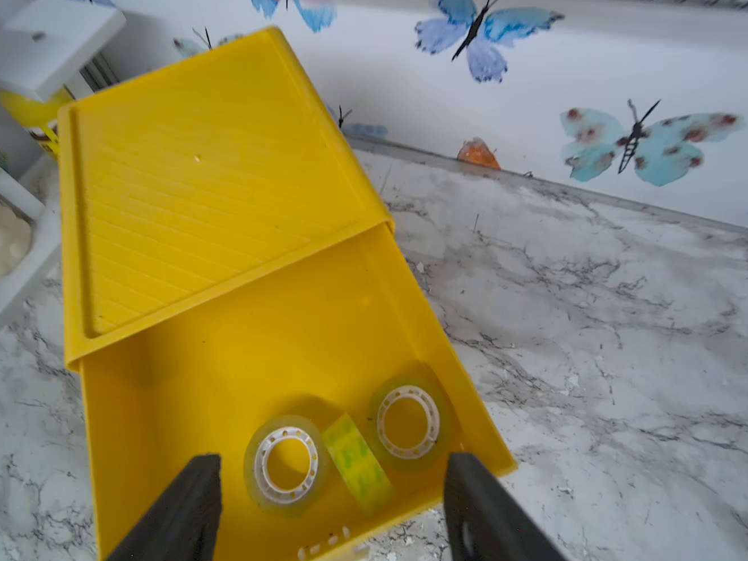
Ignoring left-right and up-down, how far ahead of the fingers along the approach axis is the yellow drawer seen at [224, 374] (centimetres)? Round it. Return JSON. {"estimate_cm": 13}
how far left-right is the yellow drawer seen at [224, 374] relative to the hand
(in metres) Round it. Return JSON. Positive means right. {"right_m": -0.07}
